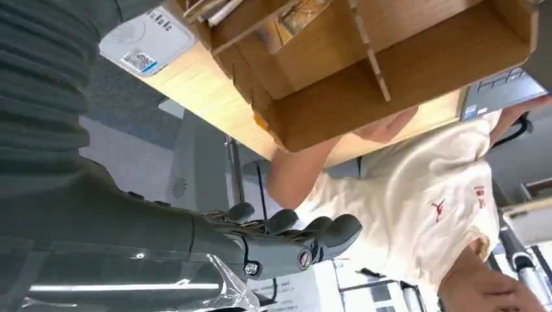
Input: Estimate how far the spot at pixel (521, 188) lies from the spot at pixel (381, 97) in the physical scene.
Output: 250.0 cm
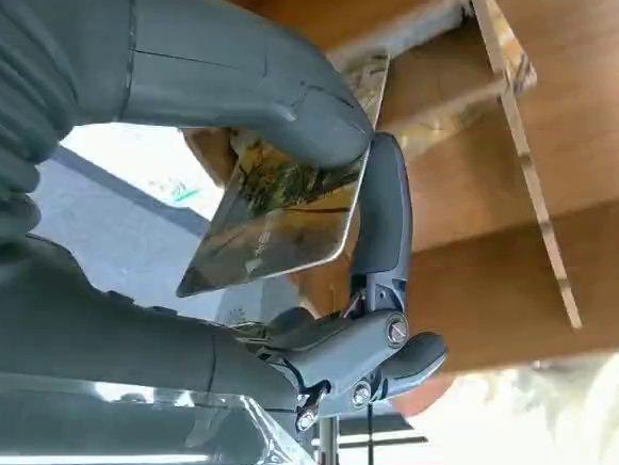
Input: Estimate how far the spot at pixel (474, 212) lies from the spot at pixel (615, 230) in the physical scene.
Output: 6.2 cm
